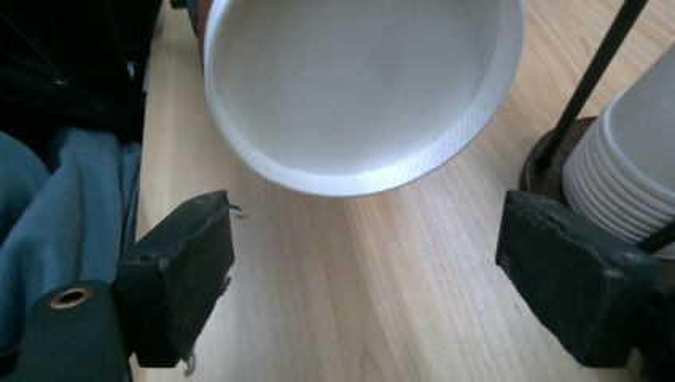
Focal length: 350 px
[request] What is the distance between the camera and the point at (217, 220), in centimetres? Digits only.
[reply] 8.3
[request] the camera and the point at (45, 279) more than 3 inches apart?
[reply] yep
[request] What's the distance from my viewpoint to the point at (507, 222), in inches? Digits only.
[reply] 3.6
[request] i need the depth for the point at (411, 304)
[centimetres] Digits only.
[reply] 18.2
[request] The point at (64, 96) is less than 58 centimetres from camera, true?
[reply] yep
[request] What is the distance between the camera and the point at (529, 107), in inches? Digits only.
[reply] 9.4
